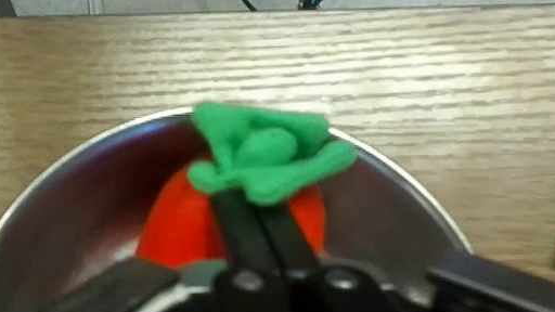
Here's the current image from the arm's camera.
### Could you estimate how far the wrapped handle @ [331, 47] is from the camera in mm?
I'd need a view that shows the wrapped handle, and this one doesn't.

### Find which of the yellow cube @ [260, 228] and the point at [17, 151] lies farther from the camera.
This image doesn't seem to have a yellow cube in it.

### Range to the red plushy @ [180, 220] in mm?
I'd say 169 mm.

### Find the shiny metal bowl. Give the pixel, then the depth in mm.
[41, 249], 184 mm

